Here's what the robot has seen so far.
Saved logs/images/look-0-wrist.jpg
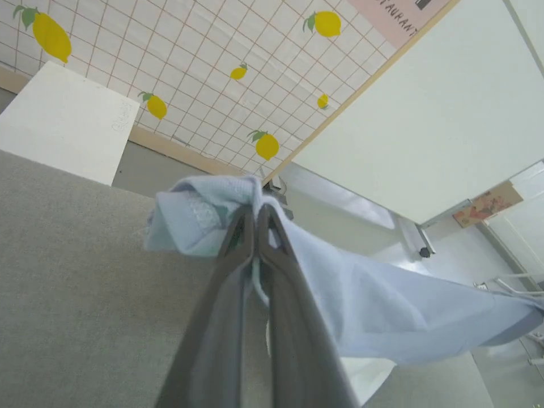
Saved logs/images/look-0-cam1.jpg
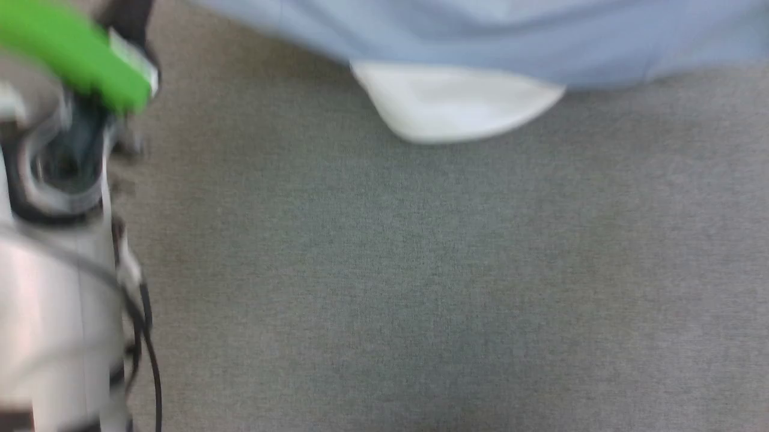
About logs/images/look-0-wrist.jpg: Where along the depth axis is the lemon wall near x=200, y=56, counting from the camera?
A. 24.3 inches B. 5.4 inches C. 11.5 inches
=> A
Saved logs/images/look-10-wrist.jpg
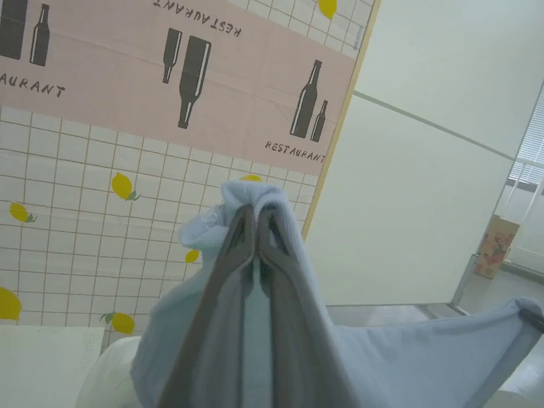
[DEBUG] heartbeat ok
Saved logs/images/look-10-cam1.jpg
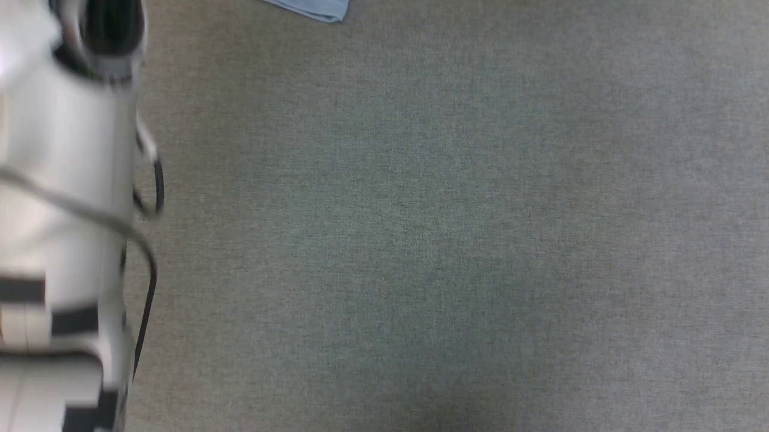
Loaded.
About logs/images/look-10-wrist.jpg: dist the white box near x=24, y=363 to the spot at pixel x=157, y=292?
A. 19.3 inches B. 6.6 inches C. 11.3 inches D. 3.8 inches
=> C
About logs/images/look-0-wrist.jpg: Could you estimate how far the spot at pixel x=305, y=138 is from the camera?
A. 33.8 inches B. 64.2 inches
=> A
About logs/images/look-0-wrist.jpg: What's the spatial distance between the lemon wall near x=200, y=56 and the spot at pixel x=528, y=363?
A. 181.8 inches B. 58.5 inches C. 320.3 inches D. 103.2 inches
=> D
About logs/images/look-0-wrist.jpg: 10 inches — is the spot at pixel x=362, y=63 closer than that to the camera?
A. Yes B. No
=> B
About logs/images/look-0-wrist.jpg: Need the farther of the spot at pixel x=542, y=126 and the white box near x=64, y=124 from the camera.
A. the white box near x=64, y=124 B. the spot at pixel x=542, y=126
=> B
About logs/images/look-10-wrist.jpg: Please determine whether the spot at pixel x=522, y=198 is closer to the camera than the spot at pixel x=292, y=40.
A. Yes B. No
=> B
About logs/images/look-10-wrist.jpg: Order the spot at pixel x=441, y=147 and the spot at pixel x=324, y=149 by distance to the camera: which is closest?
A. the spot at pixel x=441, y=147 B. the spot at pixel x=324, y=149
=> B
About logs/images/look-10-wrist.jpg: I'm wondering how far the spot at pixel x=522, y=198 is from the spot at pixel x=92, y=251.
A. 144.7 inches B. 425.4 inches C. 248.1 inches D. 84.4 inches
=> A
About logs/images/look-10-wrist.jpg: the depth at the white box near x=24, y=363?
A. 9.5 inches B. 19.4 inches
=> B
